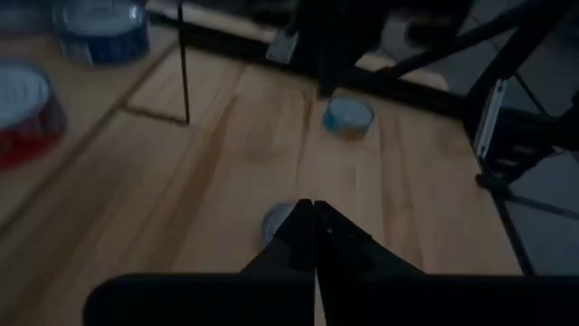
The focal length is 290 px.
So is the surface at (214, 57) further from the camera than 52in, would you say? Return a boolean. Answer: False
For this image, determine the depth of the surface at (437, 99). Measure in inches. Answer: 24.7in.
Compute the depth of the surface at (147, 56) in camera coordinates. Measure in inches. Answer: 11.9in.
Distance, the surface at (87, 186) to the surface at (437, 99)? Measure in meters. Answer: 0.647m
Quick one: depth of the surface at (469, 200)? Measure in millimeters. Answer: Roughly 469mm.
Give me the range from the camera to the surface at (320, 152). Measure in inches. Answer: 18.6in or so.
